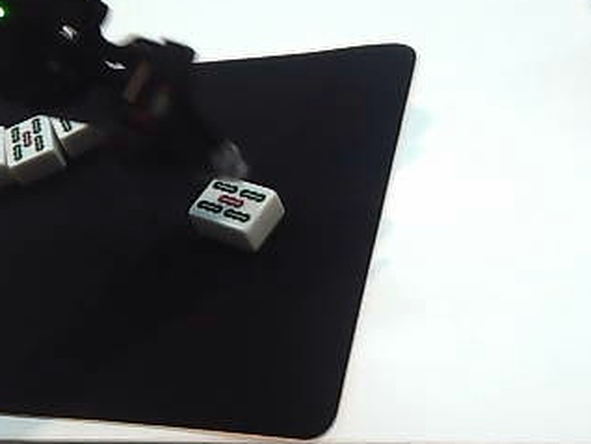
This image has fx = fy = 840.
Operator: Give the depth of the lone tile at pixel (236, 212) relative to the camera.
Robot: around 47.3 centimeters
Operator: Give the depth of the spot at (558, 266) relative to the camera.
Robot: around 41.6 centimeters
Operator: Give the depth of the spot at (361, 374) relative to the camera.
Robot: around 40.6 centimeters
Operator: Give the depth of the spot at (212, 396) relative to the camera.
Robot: around 42.0 centimeters
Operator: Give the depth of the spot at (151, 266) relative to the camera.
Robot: around 49.3 centimeters
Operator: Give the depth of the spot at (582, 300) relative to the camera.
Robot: around 40.0 centimeters
